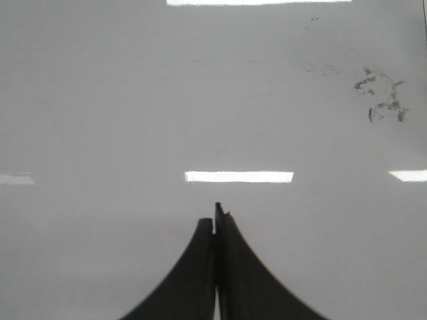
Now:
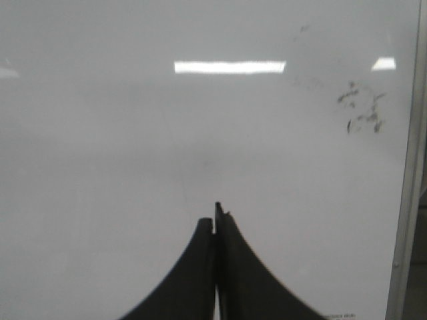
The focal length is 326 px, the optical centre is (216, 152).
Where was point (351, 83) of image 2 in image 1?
[367, 69]
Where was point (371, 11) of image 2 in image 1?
[376, 6]
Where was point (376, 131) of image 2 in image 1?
[400, 120]
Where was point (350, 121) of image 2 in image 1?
[371, 109]
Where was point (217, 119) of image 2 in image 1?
[228, 104]
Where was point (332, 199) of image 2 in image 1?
[362, 197]
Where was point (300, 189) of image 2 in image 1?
[322, 184]
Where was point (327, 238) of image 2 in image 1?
[361, 250]
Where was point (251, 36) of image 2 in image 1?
[262, 27]
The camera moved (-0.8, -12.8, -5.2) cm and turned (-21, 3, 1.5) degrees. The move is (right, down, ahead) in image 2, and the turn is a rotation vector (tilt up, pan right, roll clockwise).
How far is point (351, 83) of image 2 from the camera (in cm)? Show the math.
Match in image 1: (367, 69)
Lens distortion: small
With the camera's turn undone = (367, 69) rotated by (21, -3, -1.5) degrees = (368, -79)
Parallax in y = -79 − 83 = -162 px
Pixels from centre = -79 − 152 = -231 px
Depth = (focal length × move down − pixels from centre × move ahead) ÷ parallax = (326 × (-12.8) − (-231) × (-5.2)) ÷ (-162) = (-4172.8 − 1201.2) ÷ (-162) = -5374 ÷ (-162) = 33.2 cm
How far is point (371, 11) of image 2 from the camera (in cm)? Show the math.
Match in image 1: (376, 6)
Lens distortion: small
With the camera's turn undone = (376, 6) rotated by (21, -3, -1.5) degrees = (391, -173)
Parallax in y = -173 − 11 = -184 px
Pixels from centre = -173 − 152 = -325 px
Depth = (focal length × move down − pixels from centre × move ahead) ÷ parallax = (326 × (-12.8) − (-325) × (-5.2)) ÷ (-184) = (-4172.8 − 1690) ÷ (-184) = -5862.8 ÷ (-184) = 31.9 cm
